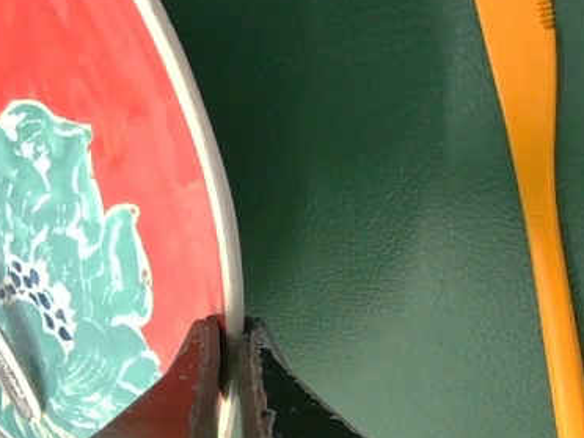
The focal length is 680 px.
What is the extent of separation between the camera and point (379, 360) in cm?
20.1

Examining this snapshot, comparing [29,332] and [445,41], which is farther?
[29,332]

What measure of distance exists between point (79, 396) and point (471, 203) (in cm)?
13.9

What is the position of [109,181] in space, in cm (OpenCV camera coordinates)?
(-4.9, -1.0, 17.7)

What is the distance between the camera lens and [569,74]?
0.498ft

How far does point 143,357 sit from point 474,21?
0.122 metres

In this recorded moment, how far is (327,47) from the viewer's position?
6.83 inches

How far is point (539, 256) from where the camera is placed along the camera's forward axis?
16.7 centimetres

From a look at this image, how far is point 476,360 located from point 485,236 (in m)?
0.037

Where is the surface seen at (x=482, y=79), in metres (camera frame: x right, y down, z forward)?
(0.043, -0.031, 0.160)

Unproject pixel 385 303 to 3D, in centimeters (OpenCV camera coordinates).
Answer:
(2.6, 2.4, 19.3)

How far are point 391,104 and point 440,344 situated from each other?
6.8 centimetres

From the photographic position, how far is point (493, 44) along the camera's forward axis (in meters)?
0.156

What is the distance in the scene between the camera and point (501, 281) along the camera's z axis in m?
0.176

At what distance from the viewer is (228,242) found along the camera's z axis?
0.140 m

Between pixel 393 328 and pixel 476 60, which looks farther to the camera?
pixel 393 328

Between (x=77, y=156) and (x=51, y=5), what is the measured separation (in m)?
0.039

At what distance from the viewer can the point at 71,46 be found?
0.168 meters

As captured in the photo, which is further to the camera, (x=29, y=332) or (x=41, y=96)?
(x=29, y=332)

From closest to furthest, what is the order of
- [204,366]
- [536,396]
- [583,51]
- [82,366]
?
[204,366] < [583,51] < [536,396] < [82,366]

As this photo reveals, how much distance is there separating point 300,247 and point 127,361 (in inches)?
2.40

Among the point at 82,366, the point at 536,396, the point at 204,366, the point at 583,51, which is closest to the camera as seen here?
the point at 204,366

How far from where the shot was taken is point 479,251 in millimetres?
175
